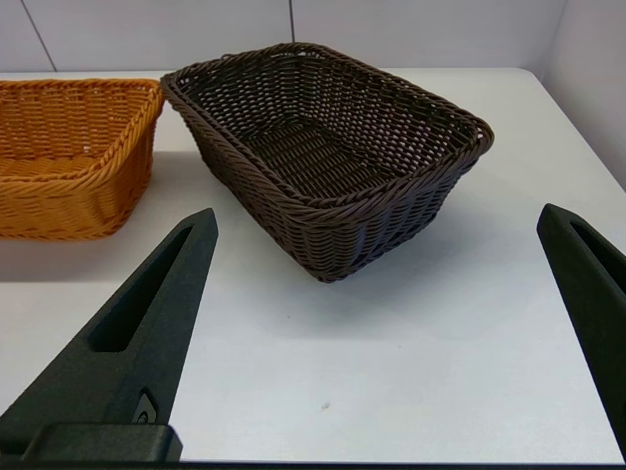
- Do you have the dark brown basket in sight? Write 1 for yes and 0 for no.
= 1
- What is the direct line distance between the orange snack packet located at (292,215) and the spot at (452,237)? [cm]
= Not visible.
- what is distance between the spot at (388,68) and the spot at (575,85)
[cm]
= 26.3
